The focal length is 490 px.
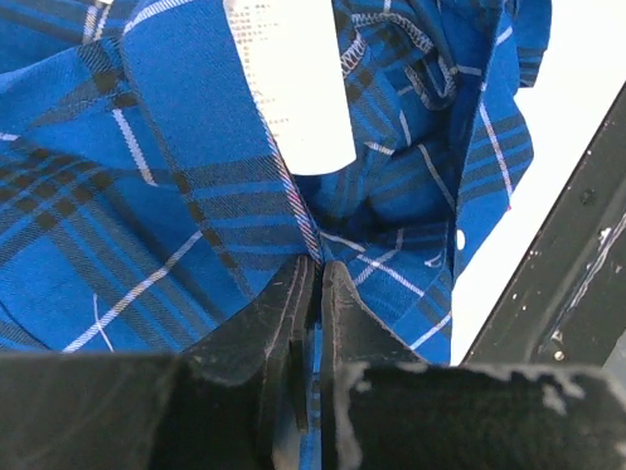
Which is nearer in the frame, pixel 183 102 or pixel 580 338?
pixel 183 102

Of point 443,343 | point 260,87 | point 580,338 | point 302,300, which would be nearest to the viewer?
point 302,300

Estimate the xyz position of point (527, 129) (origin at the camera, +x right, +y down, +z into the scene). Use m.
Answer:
(0.118, -0.058, 0.266)

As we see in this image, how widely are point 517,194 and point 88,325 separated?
0.954 ft

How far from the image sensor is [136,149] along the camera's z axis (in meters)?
0.24

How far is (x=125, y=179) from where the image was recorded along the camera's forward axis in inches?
10.19

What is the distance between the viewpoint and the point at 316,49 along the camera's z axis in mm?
211

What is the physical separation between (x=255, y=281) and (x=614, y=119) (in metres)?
0.33

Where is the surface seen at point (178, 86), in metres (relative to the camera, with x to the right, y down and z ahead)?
(-0.041, -0.046, 0.152)

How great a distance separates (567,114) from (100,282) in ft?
1.07

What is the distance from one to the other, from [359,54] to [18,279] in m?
0.19

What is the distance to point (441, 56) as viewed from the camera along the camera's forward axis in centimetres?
26.0

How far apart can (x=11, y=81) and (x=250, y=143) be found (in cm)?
13.5

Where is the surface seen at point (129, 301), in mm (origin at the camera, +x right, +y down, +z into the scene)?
(-91, 33, 253)

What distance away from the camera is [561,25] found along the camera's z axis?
0.33 meters

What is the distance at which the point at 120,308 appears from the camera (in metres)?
0.25

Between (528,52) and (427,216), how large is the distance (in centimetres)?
11.2

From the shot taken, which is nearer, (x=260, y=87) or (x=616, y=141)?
(x=260, y=87)

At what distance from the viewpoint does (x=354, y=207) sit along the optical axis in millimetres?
278

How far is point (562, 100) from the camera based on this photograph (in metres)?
0.34

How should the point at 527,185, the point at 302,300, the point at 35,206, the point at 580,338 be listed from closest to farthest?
the point at 302,300 → the point at 35,206 → the point at 527,185 → the point at 580,338

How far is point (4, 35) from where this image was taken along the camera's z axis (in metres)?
0.25

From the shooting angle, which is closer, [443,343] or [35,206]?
[35,206]
